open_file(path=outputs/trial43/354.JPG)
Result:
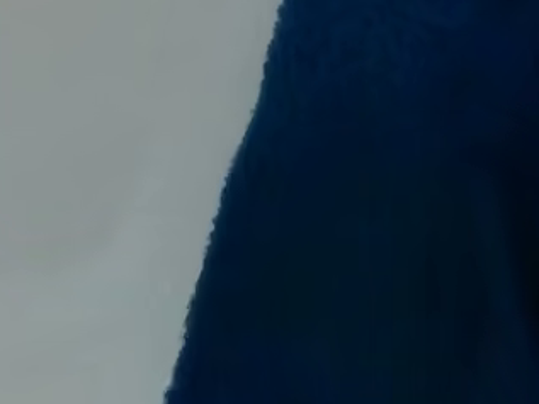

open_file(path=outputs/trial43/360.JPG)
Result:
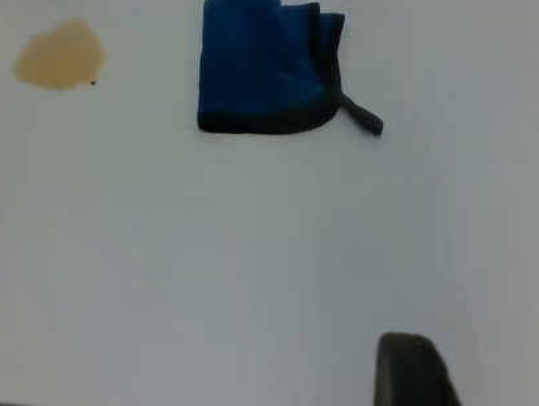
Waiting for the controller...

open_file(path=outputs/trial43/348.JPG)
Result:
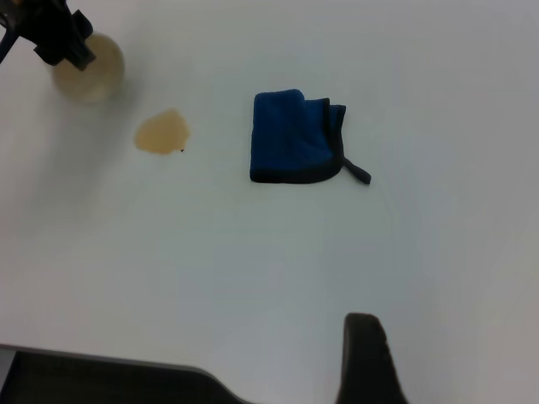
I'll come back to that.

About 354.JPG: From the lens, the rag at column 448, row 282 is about 0.18 m away.
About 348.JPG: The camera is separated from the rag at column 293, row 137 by 0.59 m.
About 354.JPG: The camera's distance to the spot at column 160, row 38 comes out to 0.19 m.
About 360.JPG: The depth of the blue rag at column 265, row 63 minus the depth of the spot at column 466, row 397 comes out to 0.11 m.
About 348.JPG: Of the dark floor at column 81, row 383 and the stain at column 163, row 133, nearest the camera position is the stain.
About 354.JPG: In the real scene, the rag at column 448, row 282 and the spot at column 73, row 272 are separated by 0.07 m, point to point.
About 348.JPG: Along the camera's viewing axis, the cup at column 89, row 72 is 0.62 m out.
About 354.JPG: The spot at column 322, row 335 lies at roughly 0.18 m from the camera.
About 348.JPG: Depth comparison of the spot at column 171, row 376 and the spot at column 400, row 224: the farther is the spot at column 400, row 224.
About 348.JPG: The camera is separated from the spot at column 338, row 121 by 0.61 m.
